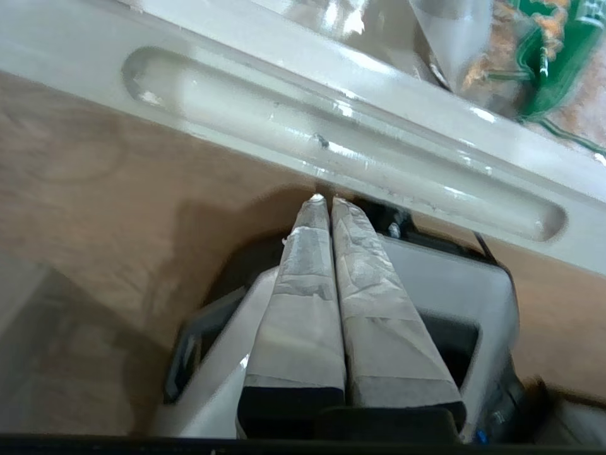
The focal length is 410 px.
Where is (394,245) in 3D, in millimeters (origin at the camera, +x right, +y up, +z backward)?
(119, -24, -537)

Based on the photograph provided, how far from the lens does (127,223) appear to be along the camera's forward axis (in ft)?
2.386

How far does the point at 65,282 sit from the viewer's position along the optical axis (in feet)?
2.474

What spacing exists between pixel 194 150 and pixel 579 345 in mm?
1068

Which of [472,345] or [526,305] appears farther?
[526,305]

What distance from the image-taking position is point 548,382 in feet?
3.598

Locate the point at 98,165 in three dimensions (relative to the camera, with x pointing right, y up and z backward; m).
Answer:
(-0.342, 0.104, -0.674)

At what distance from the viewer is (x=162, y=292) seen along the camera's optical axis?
2.620 feet

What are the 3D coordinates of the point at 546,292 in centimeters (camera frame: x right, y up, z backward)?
(57.2, -15.4, -96.5)

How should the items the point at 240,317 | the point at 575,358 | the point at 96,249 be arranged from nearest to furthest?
the point at 240,317, the point at 96,249, the point at 575,358

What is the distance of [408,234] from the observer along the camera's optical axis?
554 millimetres

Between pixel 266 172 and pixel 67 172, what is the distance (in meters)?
0.334

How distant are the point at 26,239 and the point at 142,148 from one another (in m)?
0.273

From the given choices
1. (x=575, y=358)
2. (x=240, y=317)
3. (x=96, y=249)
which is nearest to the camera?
(x=240, y=317)

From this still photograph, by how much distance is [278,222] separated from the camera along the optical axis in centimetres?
77.8

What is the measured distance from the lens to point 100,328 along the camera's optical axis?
806 mm

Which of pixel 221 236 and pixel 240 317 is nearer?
pixel 240 317

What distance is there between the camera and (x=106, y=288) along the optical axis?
0.774 m

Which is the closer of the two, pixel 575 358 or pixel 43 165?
pixel 43 165

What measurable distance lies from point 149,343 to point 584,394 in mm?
1170

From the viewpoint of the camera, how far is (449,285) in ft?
1.916

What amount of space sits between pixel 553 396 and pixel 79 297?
3.736 feet

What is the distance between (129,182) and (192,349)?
0.307 metres
